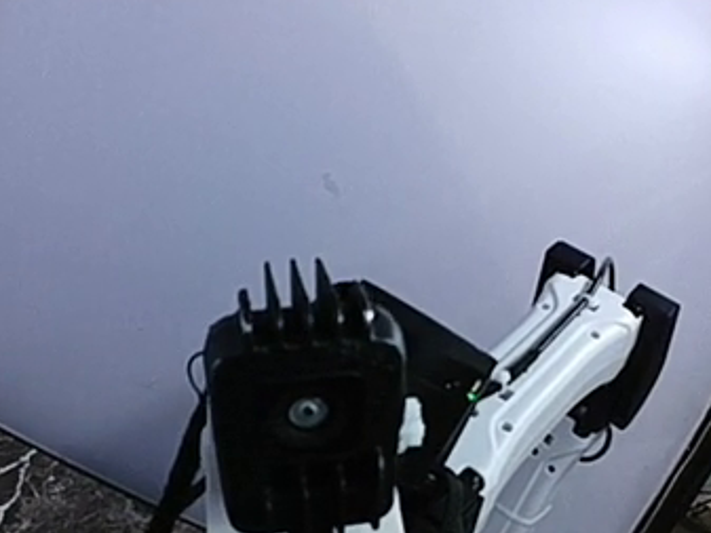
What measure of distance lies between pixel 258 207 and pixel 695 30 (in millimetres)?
508

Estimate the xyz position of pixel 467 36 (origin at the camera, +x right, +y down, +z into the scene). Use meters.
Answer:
(0.113, -0.239, 0.719)

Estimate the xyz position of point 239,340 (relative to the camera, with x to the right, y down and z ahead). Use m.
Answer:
(-0.021, 0.013, 0.127)

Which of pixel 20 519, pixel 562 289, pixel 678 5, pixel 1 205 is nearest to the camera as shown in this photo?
pixel 562 289

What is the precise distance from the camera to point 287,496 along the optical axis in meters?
0.142

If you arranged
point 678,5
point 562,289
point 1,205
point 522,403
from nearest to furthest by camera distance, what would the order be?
point 522,403 → point 562,289 → point 678,5 → point 1,205

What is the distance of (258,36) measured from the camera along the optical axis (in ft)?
2.404

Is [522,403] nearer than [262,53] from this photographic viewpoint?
Yes

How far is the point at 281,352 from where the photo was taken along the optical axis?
0.415 feet

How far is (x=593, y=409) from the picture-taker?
0.465 metres

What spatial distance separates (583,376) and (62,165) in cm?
62.0

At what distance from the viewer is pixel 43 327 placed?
0.797 meters

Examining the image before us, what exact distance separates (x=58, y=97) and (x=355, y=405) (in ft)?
2.423

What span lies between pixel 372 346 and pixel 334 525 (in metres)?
0.045

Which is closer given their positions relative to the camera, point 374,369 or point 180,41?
point 374,369

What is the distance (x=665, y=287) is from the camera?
0.742m

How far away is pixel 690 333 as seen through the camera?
0.748 metres

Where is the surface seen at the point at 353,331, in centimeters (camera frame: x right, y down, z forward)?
(0.0, 1.2, 13.1)

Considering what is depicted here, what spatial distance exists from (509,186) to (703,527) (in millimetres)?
3538

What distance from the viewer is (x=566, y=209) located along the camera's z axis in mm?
738

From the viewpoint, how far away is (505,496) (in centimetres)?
49.3

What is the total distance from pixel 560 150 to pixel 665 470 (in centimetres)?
39.3
